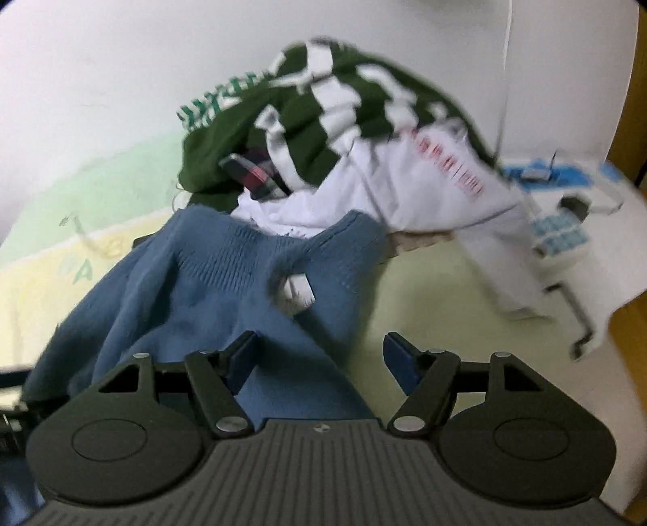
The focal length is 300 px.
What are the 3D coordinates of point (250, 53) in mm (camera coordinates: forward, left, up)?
(390, 119, 337)

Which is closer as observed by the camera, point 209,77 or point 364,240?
point 364,240

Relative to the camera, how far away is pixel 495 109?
0.522m

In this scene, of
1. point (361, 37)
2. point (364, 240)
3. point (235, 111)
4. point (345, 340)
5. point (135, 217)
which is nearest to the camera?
point (345, 340)

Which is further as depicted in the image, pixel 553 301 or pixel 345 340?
pixel 553 301

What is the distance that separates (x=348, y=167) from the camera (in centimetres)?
21.9

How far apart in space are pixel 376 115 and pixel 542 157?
0.651 m

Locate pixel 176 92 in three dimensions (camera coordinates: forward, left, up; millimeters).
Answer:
(405, 250, 288)

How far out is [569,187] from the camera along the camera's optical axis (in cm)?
50.3

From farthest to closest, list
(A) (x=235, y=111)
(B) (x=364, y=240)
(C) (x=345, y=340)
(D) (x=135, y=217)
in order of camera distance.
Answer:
1. (D) (x=135, y=217)
2. (A) (x=235, y=111)
3. (B) (x=364, y=240)
4. (C) (x=345, y=340)

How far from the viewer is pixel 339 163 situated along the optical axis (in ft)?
0.719

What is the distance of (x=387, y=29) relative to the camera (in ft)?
1.276

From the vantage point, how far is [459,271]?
0.216 m

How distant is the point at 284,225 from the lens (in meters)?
0.228

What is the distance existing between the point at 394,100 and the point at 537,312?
21.4cm

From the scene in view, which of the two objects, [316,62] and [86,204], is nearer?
[316,62]

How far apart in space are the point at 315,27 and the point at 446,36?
0.787 ft

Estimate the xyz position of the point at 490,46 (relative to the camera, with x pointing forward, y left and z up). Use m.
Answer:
(0.412, -0.330, 0.427)

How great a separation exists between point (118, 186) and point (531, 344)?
0.513 m

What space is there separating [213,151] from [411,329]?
21.7 cm

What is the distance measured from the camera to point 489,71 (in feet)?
1.491

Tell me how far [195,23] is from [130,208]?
0.310m

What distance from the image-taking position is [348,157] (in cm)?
22.1
